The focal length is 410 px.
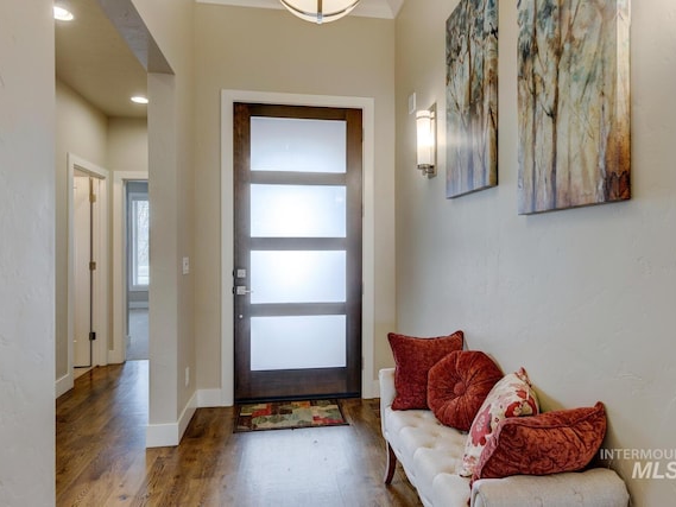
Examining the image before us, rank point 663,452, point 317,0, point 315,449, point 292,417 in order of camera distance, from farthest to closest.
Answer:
point 292,417
point 315,449
point 317,0
point 663,452

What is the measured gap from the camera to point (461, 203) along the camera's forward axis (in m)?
2.29

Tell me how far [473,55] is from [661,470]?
74.5 inches

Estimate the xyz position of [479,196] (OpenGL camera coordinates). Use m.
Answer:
(0.72, 0.29, -2.09)

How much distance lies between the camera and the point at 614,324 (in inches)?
48.5

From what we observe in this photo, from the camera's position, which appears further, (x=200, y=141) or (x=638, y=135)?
(x=200, y=141)

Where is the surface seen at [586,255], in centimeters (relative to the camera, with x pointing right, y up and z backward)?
(82, -1, -134)

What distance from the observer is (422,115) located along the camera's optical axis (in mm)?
2663

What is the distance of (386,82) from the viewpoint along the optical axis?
3.58m

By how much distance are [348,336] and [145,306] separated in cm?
666

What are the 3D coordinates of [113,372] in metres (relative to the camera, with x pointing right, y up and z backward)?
(-2.40, -1.27, -4.34)

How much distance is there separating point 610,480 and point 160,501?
6.56 feet

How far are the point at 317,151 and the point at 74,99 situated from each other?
2521mm

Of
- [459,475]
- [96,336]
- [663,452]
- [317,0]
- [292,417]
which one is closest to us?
[663,452]

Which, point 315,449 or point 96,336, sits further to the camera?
point 96,336

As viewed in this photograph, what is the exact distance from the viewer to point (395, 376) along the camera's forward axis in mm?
2225

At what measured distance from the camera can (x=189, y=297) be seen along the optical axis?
308 centimetres

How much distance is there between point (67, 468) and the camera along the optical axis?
2.39m

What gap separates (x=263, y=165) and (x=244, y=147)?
0.21 meters

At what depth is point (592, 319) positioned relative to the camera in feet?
4.33

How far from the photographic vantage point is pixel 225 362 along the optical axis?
3342 mm

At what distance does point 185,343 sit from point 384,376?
5.03ft

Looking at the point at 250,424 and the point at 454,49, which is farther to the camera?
the point at 250,424
